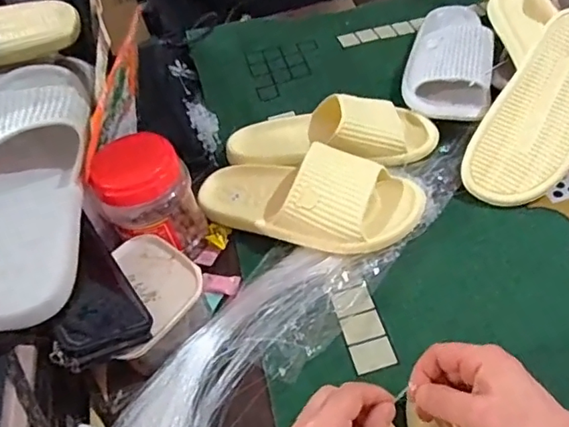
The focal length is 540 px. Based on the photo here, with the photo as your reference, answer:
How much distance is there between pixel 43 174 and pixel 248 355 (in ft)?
0.845

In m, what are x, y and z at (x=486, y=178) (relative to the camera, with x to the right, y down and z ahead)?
(0.228, -0.039, 0.595)

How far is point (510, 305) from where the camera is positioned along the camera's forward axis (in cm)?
53.2

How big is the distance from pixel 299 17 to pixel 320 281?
1.804 ft

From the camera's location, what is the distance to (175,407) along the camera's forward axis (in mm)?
486

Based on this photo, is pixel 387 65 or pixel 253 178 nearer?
pixel 253 178

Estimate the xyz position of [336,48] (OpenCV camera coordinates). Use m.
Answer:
(0.082, -0.261, 0.841)

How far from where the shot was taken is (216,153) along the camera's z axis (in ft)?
2.346

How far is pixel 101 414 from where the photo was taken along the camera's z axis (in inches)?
19.96

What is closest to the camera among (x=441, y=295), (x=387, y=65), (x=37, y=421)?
(x=37, y=421)

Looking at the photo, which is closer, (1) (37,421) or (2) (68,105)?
(1) (37,421)

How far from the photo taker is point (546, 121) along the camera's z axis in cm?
58.8

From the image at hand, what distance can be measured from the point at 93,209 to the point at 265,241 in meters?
0.185

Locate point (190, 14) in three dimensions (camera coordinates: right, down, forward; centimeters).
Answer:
(-18.7, -39.6, 107.2)

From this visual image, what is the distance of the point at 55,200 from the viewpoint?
494 millimetres

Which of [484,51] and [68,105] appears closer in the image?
[68,105]

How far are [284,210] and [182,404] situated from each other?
20.8 centimetres

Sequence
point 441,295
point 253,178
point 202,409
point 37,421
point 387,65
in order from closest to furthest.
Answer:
point 37,421, point 202,409, point 441,295, point 253,178, point 387,65

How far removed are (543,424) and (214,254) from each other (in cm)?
37.0

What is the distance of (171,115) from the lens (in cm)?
69.8

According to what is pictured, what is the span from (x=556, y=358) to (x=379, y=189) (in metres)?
0.242

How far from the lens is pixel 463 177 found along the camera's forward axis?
1.985 feet

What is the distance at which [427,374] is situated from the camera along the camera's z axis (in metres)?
0.403
